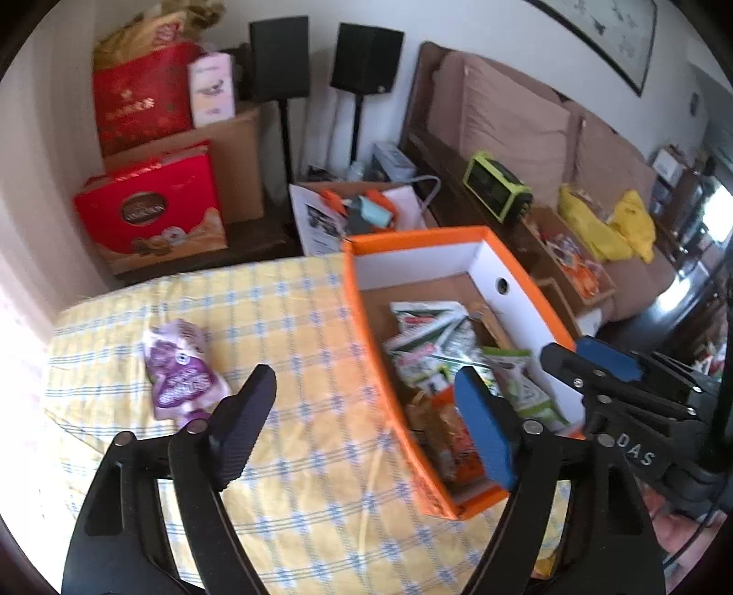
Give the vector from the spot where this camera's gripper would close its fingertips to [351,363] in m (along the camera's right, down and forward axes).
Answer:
(-0.012, 0.029, 0.132)

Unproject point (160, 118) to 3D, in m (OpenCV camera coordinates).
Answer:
(-0.415, -0.361, 0.377)

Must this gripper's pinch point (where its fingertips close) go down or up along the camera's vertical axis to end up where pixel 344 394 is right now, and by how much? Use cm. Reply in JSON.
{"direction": "down", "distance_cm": 5.3}

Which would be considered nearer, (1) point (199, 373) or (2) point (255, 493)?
(2) point (255, 493)

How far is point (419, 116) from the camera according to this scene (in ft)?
2.768

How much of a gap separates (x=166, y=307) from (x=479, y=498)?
347 mm

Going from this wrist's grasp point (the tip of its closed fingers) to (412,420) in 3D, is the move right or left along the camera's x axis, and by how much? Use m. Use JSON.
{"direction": "right", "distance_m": 0.034}

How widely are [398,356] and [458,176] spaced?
1.797 ft

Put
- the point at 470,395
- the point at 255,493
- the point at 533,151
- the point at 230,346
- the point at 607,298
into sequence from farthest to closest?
1. the point at 533,151
2. the point at 607,298
3. the point at 230,346
4. the point at 255,493
5. the point at 470,395

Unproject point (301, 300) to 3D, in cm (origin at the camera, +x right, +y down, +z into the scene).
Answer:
(-6.8, 0.4, 30.2)

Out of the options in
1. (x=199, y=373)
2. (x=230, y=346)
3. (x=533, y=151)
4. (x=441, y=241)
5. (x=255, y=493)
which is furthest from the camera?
(x=533, y=151)

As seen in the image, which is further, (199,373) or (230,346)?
(230,346)

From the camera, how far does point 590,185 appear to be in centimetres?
89.8

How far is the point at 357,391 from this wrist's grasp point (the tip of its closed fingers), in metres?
0.126

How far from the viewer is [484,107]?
2.112 ft

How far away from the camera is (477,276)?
1.109 feet

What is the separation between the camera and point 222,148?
47.9cm

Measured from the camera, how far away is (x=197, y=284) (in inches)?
11.53

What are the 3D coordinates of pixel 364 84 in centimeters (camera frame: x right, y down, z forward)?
(0.0, -57.7, 61.7)

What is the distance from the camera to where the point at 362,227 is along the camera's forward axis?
0.645 m

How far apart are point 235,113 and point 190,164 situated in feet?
0.619

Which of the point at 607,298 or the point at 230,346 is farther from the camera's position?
the point at 607,298

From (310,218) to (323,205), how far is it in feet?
0.281

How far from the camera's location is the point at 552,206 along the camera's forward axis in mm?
826

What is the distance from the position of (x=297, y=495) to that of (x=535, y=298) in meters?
0.285

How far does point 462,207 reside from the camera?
597 mm

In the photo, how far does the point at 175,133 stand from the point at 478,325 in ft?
2.134
